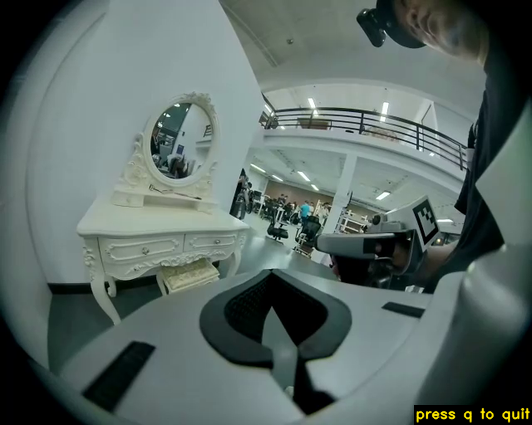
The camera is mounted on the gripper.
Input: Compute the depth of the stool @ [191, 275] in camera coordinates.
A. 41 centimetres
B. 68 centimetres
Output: B
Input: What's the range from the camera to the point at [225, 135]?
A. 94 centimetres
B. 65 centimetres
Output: A
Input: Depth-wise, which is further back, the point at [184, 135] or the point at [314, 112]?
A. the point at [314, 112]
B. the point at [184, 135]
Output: A
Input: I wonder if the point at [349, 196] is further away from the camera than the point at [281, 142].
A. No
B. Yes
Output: A
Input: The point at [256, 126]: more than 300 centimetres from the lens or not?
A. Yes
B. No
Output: B
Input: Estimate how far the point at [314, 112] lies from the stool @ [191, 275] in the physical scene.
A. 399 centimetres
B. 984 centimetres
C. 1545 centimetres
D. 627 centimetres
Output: A
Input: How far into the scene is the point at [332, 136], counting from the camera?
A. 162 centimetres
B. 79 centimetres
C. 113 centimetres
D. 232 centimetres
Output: D
